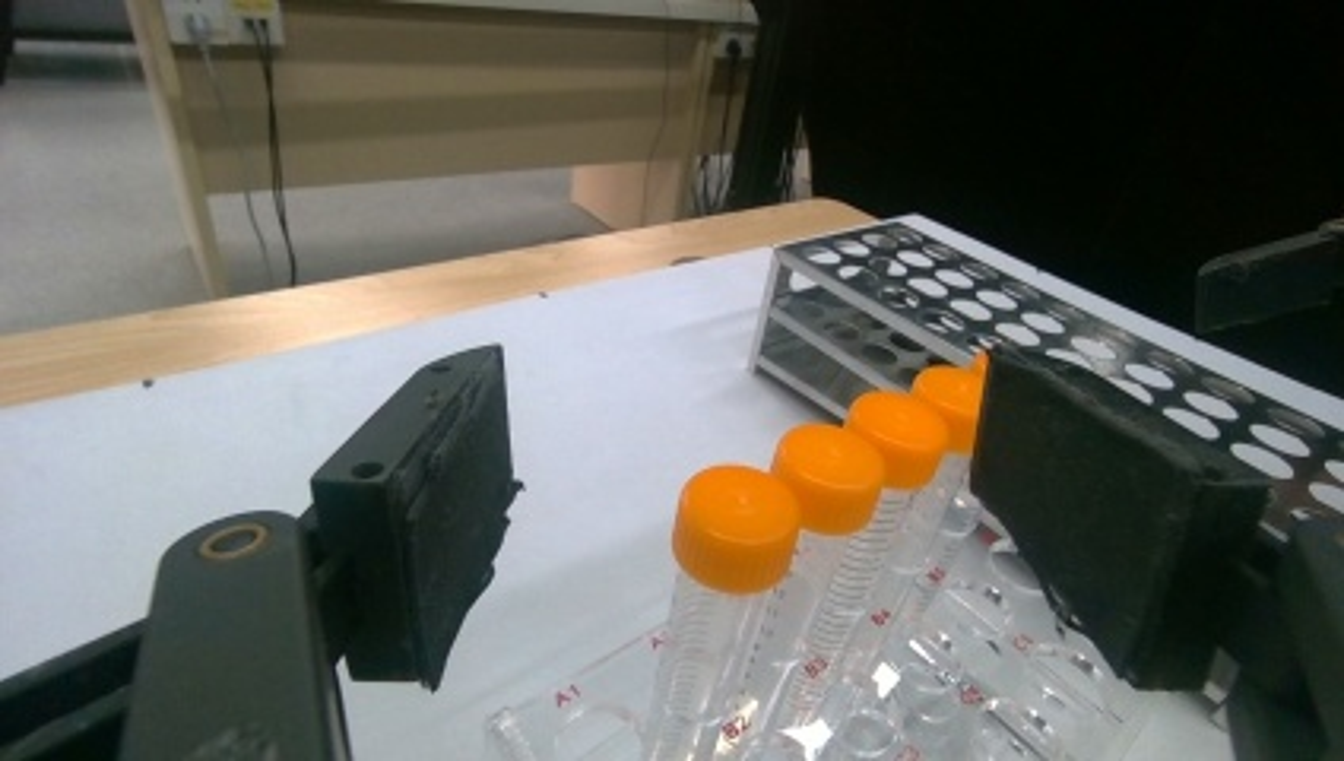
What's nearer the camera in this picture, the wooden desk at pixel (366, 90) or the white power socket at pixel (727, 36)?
The wooden desk

